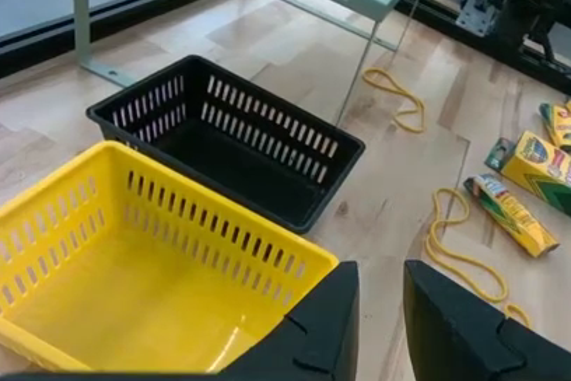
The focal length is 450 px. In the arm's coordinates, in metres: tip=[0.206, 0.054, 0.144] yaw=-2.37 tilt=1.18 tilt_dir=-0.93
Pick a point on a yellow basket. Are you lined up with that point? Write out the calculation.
Yellow basket: at (122, 272)
Going straight down, the gripper lands: below the picture
Gap right in the picture ~ -0.095 m
Gap up in the picture ~ 0.093 m
Picture right, in the arm's axes = (cos(yaw), sin(yaw)) = (cos(-2.37), sin(-2.37)) = (-0.717, -0.697)
Picture up, in the arm's axes = (-sin(yaw), cos(yaw)) = (0.697, -0.717)
Move = gap right * picture right + gap up * picture up = -0.095 * (-0.717, -0.697) + 0.093 * (0.697, -0.717) = (0.133, 0.000) m
Target = tip + move = (0.206, 0.054) + (0.133, 0.000) = (0.339, 0.054) m
Length of the move = sqrt(0.133**2 + 0.000**2) = 0.133 m
Lined up (within 0.02 m)? 0.133 >= 0.02, so no
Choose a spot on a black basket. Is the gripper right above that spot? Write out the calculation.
Black basket: at (193, 116)
Going straight down, the gripper lands: below the picture
Gap right in the picture ~ -0.090 m
Gap up in the picture ~ 0.239 m
Picture right, in the arm's axes = (cos(yaw), sin(yaw)) = (cos(-2.37), sin(-2.37)) = (-0.717, -0.697)
Picture up, in the arm's axes = (-sin(yaw), cos(yaw)) = (0.697, -0.717)
Move = gap right * picture right + gap up * picture up = -0.090 * (-0.717, -0.697) + 0.239 * (0.697, -0.717) = (0.231, -0.109) m
Target = tip + move = (0.206, 0.054) + (0.231, -0.109) = (0.437, -0.055) m
Length of the move = sqrt(0.231**2 + (-0.109)**2) = 0.255 m
Lined up (within 0.02 m)? 0.255 >= 0.02, so no
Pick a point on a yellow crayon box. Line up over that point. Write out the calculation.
Yellow crayon box: at (496, 199)
Going straight down, the gripper lands: below the picture
Gap right in the picture ~ 0.181 m
Gap up in the picture ~ 0.229 m
Picture right, in the arm's axes = (cos(yaw), sin(yaw)) = (cos(-2.37), sin(-2.37)) = (-0.717, -0.697)
Picture up, in the arm's axes = (-sin(yaw), cos(yaw)) = (0.697, -0.717)
Move = gap right * picture right + gap up * picture up = 0.181 * (-0.717, -0.697) + 0.229 * (0.697, -0.717) = (0.030, -0.290) m
Target = tip + move = (0.206, 0.054) + (0.030, -0.290) = (0.236, -0.236) m
Length of the move = sqrt(0.030**2 + (-0.290)**2) = 0.292 m
Lined up before the move (within 0.02 m)? 0.292 >= 0.02, so no
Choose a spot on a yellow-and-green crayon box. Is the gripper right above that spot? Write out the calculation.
Yellow-and-green crayon box: at (532, 163)
Going straight down, the gripper lands: below the picture
Gap right in the picture ~ 0.236 m
Gap up in the picture ~ 0.293 m
Picture right, in the arm's axes = (cos(yaw), sin(yaw)) = (cos(-2.37), sin(-2.37)) = (-0.717, -0.697)
Picture up, in the arm's axes = (-sin(yaw), cos(yaw)) = (0.697, -0.717)
Move = gap right * picture right + gap up * picture up = 0.236 * (-0.717, -0.697) + 0.293 * (0.697, -0.717) = (0.035, -0.375) m
Target = tip + move = (0.206, 0.054) + (0.035, -0.375) = (0.241, -0.321) m
Length of the move = sqrt(0.035**2 + (-0.375)**2) = 0.377 m
Lined up (within 0.02 m)? 0.377 >= 0.02, so no
